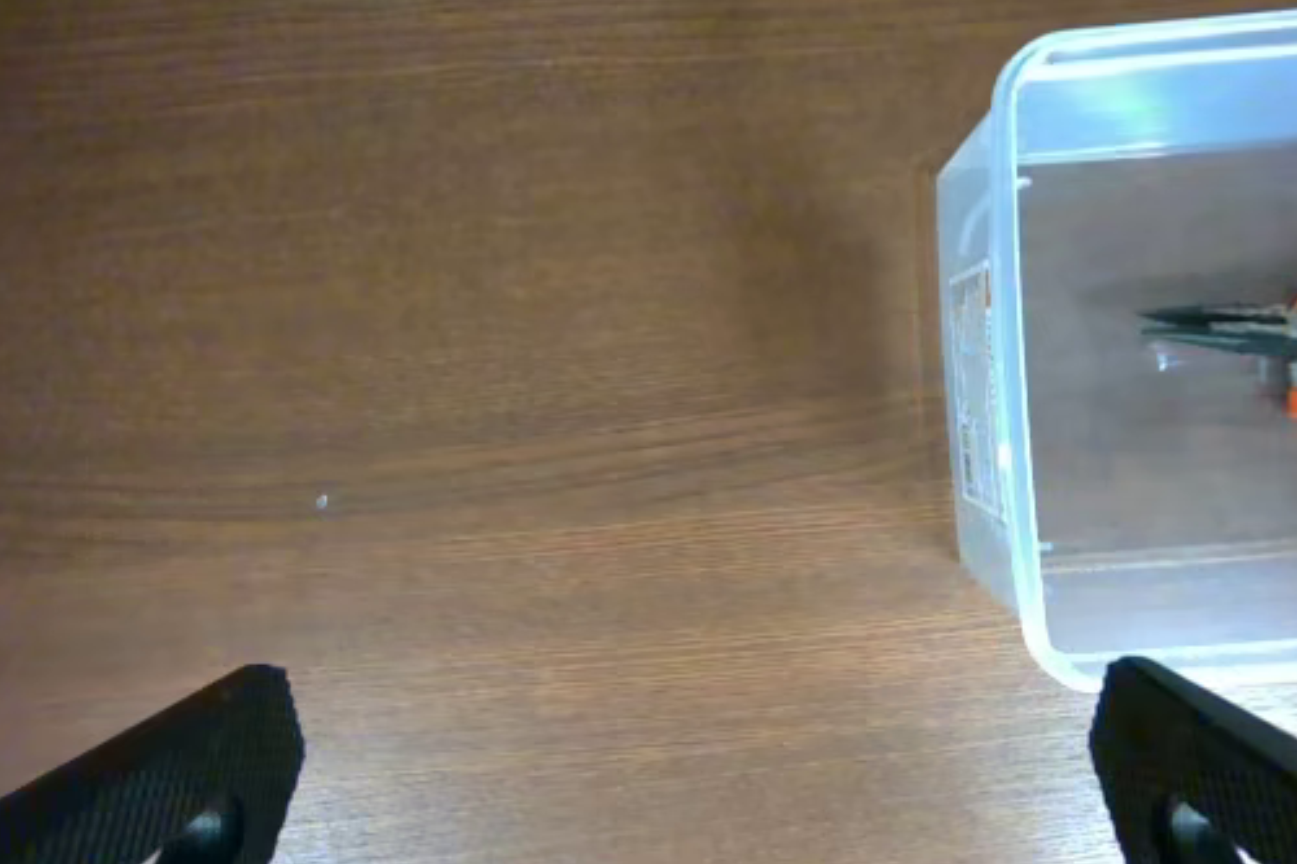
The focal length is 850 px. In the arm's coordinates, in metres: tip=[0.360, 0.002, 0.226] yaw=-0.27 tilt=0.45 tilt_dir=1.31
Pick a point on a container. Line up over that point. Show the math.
Container: at (1246, 159)
Going straight down, the gripper lands at: (702, 494)
Offset right in the picture: about 0.211 m
Offset up in the picture: about 0.134 m
Picture right, in the arm's axes = (cos(yaw), sin(yaw)) = (cos(-0.27), sin(-0.27)) = (0.964, -0.267)
Picture up, in the arm's axes = (-sin(yaw), cos(yaw)) = (0.267, 0.964)
Move = offset right * picture right + offset up * picture up = 0.211 * (0.964, -0.267) + 0.134 * (0.267, 0.964) = (0.239, 0.073) m
Target = tip + move = (0.360, 0.002) + (0.239, 0.073) = (0.599, 0.075) m
Distance to move = sqrt(0.239^2 + 0.073^2) = 0.250 m
Lined up before moving (within 0.02 m)? 0.250 >= 0.02, so no
